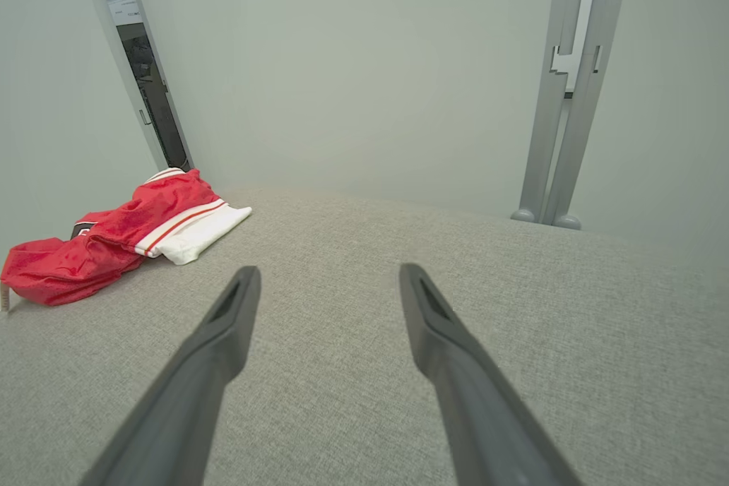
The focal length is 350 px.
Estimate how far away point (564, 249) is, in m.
0.30
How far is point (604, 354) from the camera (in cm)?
20.3
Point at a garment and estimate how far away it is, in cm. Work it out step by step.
Location: (174, 219)
Opposite edges: (22, 295), (216, 195)
Apparent size = √((216 - 22)² + (295 - 195)²) = 218 px
Actual size ≈ 24.6 cm
Depth = focal length · actual size / apparent size = 350 · 24.6 / 218 = 39.5 cm
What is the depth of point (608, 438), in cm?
16.5
